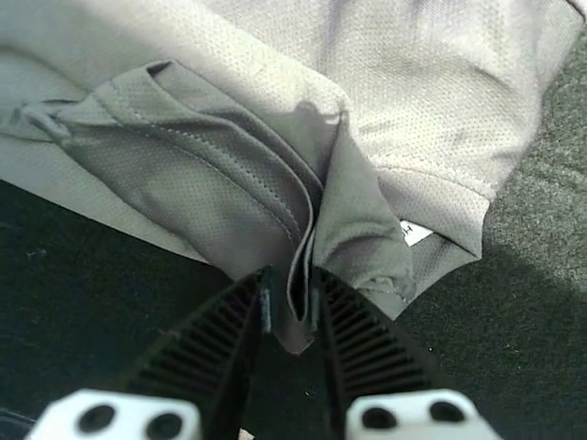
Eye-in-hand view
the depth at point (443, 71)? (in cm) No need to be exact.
13 cm
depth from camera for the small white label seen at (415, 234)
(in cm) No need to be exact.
15 cm
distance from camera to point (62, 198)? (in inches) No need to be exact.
6 in
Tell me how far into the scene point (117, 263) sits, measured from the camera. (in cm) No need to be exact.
18 cm
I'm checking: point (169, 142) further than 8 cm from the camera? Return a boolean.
True
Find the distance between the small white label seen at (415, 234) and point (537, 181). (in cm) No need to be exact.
5 cm
